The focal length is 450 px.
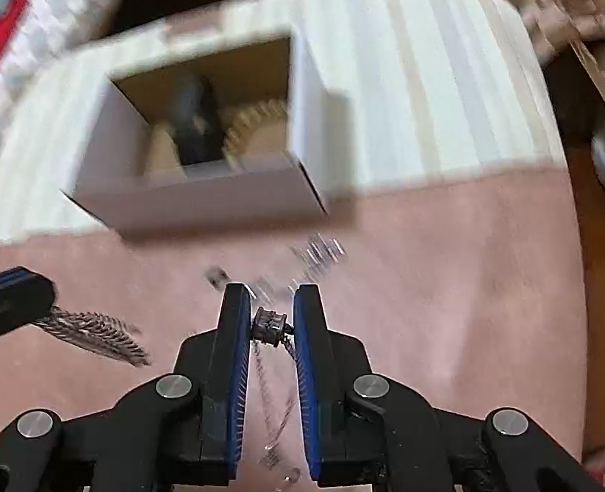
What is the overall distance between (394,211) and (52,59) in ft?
1.844

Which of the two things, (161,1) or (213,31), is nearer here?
(213,31)

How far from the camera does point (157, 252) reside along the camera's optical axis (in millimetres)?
347

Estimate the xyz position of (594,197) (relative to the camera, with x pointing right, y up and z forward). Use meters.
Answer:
(0.524, 0.067, 0.687)

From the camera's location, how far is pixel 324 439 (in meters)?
0.070

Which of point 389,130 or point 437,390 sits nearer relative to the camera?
point 437,390

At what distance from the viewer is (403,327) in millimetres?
274

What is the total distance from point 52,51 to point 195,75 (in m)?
0.388

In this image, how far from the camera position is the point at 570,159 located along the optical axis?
727 millimetres

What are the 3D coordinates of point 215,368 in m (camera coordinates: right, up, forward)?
(-0.016, -0.024, 0.085)

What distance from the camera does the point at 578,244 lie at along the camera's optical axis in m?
0.266

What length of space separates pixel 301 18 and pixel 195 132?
0.183 metres

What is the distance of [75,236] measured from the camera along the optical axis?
38.0cm

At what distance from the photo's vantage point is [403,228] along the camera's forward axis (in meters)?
0.300

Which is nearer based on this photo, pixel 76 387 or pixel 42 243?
pixel 76 387

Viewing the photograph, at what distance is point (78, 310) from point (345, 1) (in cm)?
38.5

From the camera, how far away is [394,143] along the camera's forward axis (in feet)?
1.076

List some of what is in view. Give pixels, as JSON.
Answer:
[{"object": "thin necklace", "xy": [270, 326]}]
